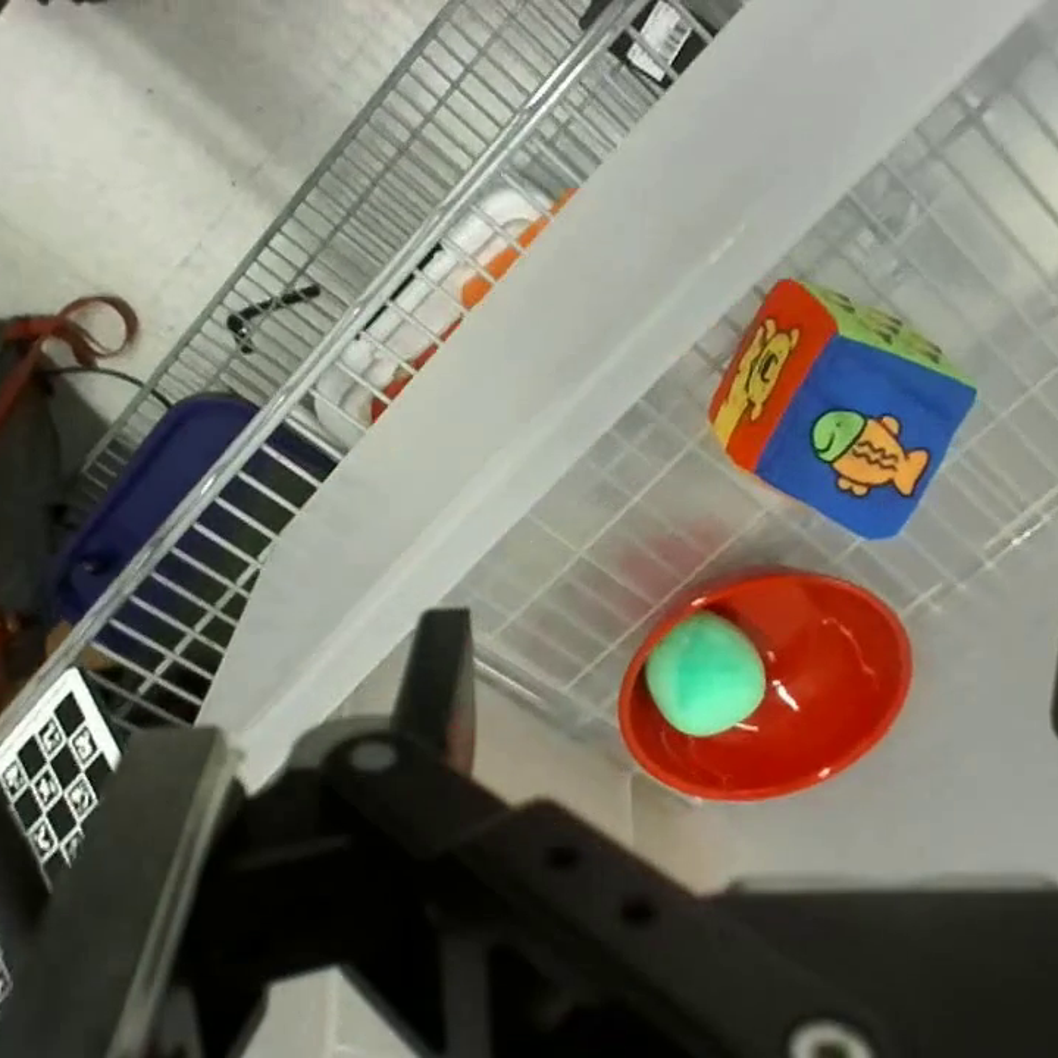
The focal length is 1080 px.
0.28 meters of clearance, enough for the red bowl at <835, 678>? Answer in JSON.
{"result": true}
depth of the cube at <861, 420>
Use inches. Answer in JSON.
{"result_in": 18.3}
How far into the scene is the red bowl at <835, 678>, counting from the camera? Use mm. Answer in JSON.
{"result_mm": 639}
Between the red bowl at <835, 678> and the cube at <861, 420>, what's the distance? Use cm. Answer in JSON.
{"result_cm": 22.3}
